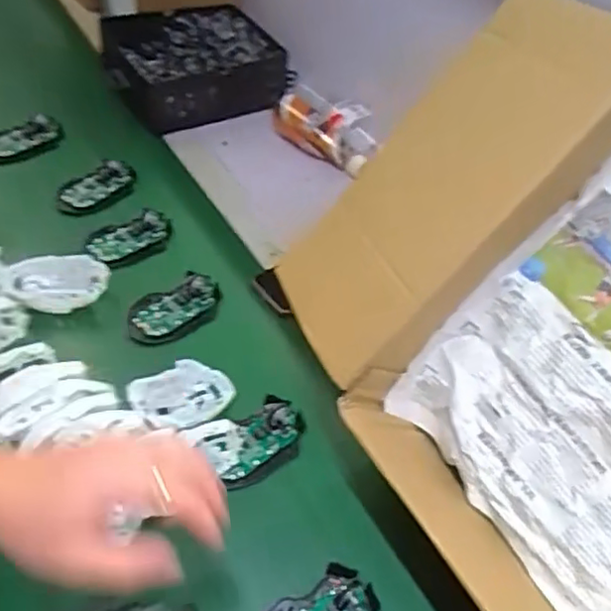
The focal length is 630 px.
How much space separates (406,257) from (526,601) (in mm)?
370

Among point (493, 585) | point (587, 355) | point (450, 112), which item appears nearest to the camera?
point (493, 585)

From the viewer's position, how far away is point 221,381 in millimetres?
680

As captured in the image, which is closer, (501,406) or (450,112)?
(501,406)

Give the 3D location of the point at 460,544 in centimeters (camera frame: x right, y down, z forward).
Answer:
(11.8, 18.2, 46.0)

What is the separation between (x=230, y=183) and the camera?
3.393 ft

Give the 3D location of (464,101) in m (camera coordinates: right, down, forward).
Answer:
(0.150, -0.189, 0.597)

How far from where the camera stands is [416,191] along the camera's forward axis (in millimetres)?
660

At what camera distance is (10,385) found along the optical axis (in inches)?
24.02

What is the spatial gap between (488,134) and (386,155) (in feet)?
0.332

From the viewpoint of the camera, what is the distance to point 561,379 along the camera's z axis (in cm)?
48.3

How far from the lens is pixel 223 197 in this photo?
3.418 ft

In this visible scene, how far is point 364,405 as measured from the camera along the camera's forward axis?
1.729 ft

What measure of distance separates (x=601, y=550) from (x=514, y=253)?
0.795 ft

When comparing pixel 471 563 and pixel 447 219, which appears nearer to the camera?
pixel 471 563

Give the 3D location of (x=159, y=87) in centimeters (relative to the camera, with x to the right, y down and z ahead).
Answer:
(-21.8, -32.5, 100.0)

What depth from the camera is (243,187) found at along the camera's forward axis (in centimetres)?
102.9

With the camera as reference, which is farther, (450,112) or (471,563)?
(450,112)

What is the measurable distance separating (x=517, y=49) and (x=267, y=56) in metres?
0.542

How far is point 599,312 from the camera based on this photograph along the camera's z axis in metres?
0.490

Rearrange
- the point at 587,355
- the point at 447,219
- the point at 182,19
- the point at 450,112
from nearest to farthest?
the point at 587,355
the point at 450,112
the point at 447,219
the point at 182,19

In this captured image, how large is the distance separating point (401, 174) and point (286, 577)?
17.02 inches

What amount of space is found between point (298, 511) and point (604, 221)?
39.5 centimetres
